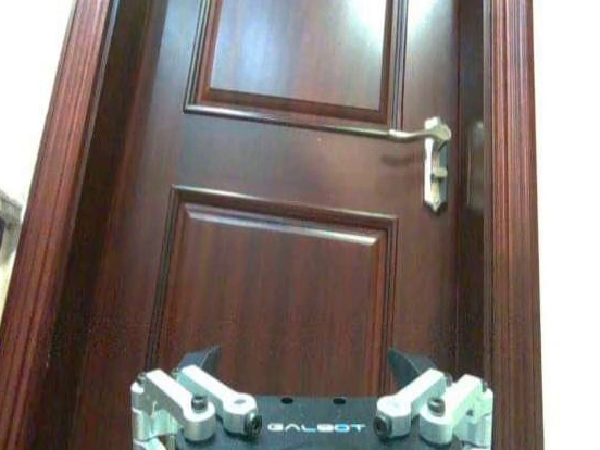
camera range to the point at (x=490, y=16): 654 mm
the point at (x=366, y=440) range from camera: 121 mm
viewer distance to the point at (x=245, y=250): 667 mm
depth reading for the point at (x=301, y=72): 743 mm
